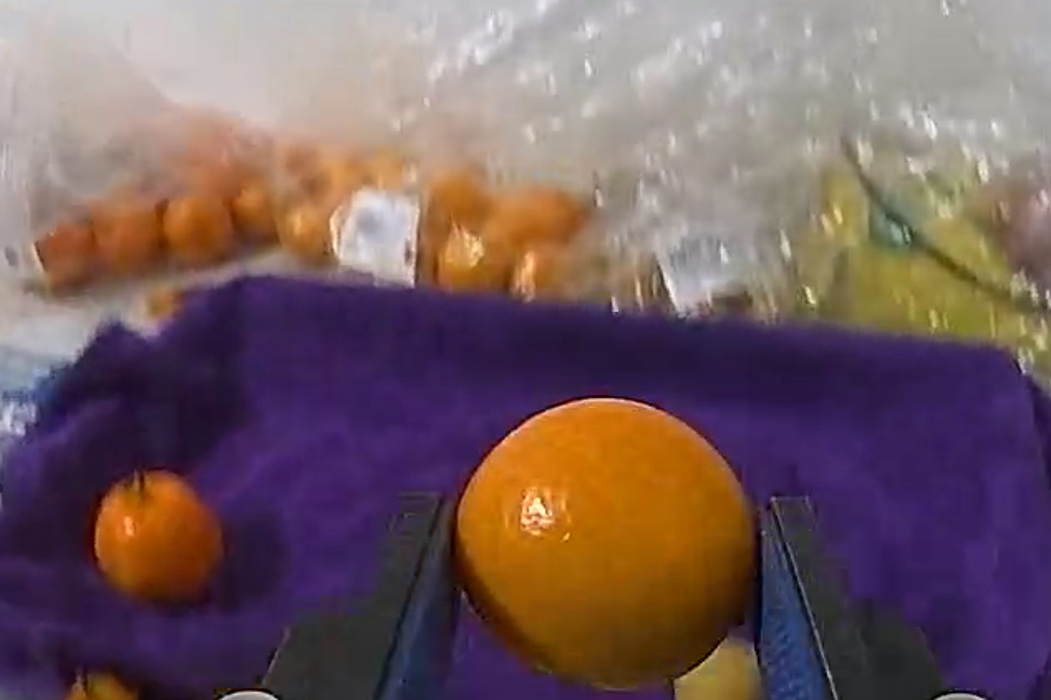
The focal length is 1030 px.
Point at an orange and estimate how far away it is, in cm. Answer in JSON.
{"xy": [599, 531], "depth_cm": 10.4}
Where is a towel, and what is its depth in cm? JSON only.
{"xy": [304, 405], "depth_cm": 40.3}
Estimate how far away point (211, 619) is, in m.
0.301
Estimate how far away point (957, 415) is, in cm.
34.4
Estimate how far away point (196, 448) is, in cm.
37.4
